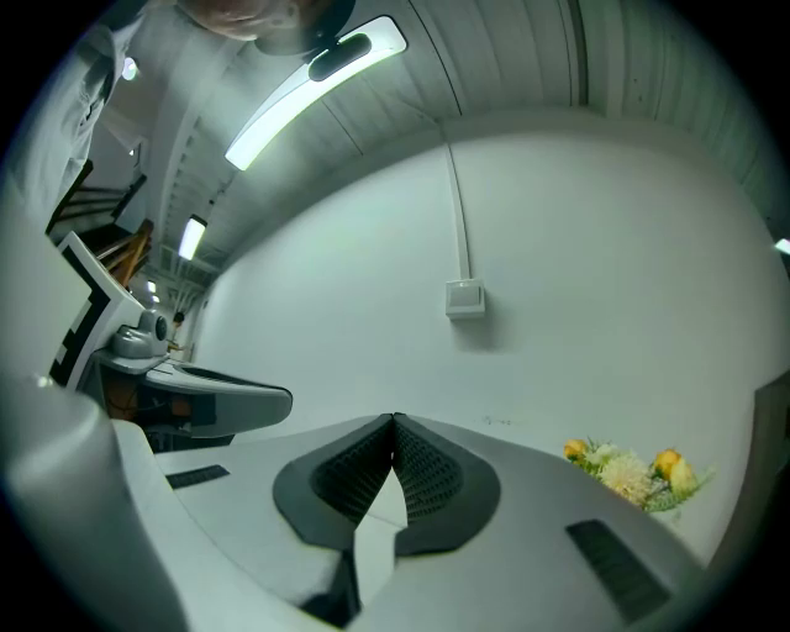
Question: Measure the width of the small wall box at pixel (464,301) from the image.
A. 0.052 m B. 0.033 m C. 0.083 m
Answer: C. 0.083 m

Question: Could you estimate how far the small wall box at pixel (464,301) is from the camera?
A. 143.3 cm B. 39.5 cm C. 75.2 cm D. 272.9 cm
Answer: B. 39.5 cm

